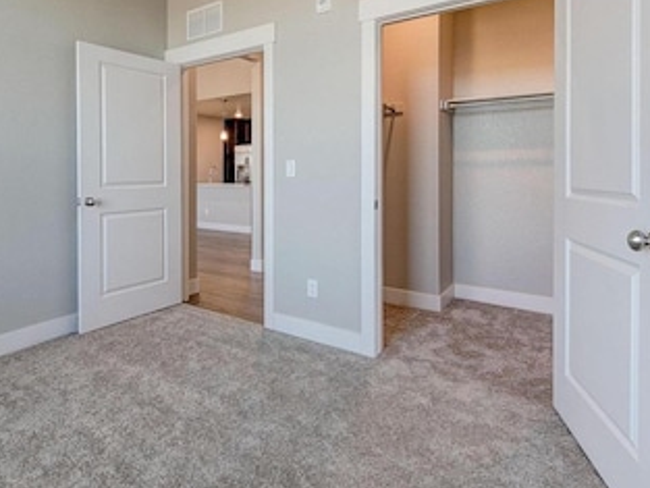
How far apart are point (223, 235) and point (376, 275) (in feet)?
18.0

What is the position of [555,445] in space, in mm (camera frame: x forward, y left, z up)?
(2051, -848, -763)

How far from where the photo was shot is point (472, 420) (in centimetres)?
221

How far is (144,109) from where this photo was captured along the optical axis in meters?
3.22

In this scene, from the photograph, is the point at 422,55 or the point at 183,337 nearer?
the point at 183,337

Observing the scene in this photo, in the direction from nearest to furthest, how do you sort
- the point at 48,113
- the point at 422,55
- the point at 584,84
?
1. the point at 584,84
2. the point at 48,113
3. the point at 422,55

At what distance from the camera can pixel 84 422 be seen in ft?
6.38

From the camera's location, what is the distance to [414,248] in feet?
13.0

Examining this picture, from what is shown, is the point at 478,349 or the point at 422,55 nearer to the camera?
the point at 478,349

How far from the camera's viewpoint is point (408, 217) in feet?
13.1

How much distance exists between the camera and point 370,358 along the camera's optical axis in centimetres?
284

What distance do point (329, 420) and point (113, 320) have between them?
1818 millimetres

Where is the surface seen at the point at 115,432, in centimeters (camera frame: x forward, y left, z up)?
(189, 89, -78)

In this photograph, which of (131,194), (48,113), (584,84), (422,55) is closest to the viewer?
(584,84)

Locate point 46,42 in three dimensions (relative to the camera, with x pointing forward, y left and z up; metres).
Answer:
(2.63, 1.77, 1.27)

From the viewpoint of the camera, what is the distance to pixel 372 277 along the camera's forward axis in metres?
2.83

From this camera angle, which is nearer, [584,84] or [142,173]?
[584,84]

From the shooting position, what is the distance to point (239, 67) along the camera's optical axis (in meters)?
6.92

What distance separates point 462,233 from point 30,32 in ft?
11.7

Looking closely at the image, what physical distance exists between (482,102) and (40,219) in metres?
3.34

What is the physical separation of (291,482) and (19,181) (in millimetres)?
2294

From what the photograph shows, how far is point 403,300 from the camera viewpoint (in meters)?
4.03

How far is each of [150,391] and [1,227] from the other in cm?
136
